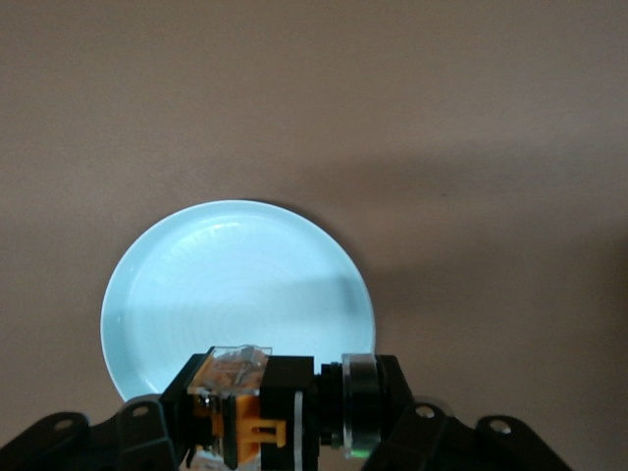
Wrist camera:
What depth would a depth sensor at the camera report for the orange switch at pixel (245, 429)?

0.119 metres.

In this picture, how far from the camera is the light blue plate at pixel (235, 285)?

0.267 metres.

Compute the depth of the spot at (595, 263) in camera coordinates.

0.283 metres.

